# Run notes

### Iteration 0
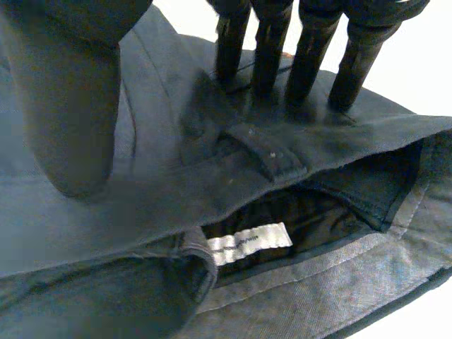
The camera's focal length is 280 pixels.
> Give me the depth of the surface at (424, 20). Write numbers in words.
Twenty-one inches.

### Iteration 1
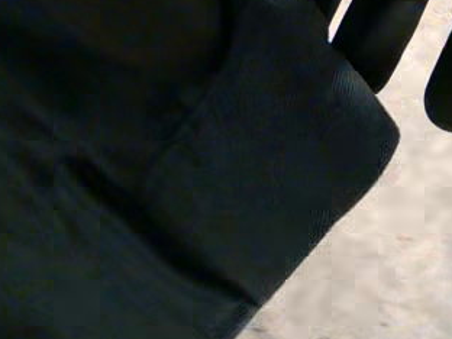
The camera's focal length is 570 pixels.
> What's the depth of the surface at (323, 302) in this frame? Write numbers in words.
Twenty-three inches.
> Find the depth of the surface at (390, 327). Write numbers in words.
Twenty-three inches.
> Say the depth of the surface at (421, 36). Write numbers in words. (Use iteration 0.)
Twenty-two inches.
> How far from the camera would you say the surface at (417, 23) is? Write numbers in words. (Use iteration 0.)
Twenty-one inches.
